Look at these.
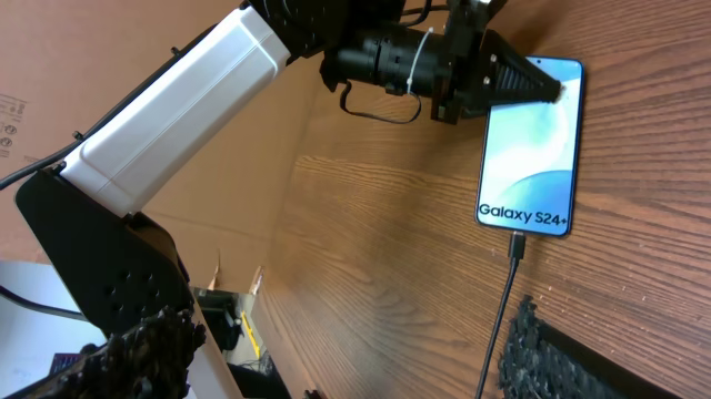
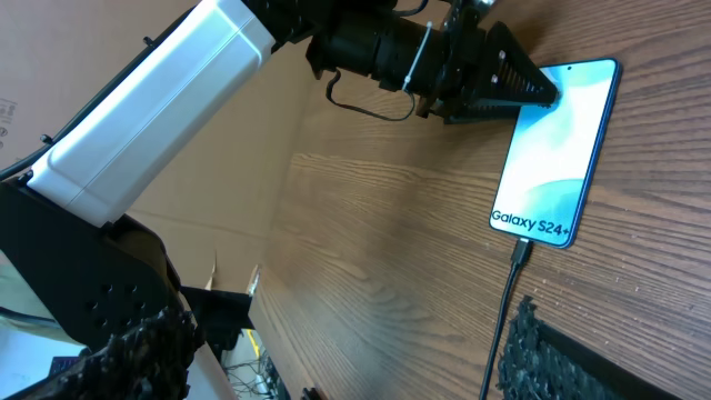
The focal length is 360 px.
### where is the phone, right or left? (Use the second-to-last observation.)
right

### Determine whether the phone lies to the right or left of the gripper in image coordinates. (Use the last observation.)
right

